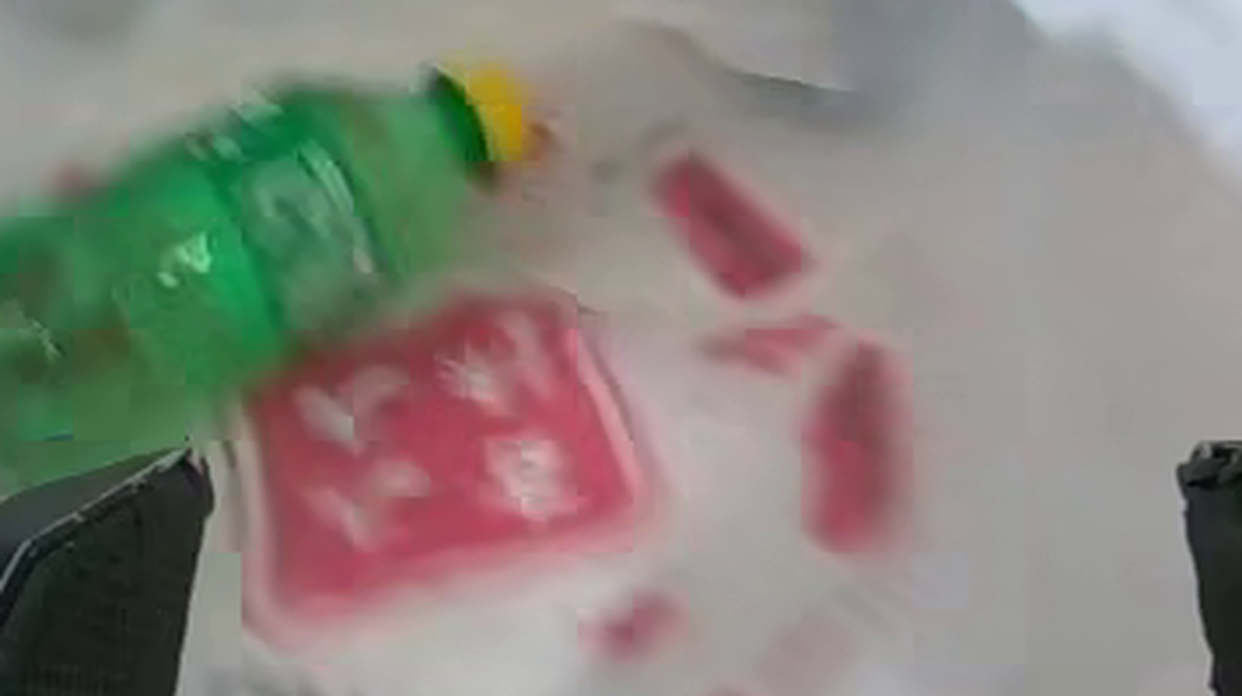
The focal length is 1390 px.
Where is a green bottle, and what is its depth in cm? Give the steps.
Position in the image: (176, 264)
Endpoints: (180, 133), (286, 362)
Apparent span = √((286 - 180)² + (362 - 133)²) = 252 px
Physical span ≈ 4.9 cm
Depth = focal length · physical span / apparent span = 1390 · 4.9 / 252 = 27.0 cm
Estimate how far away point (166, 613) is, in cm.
9.2
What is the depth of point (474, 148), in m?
0.282
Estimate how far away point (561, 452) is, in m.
0.287
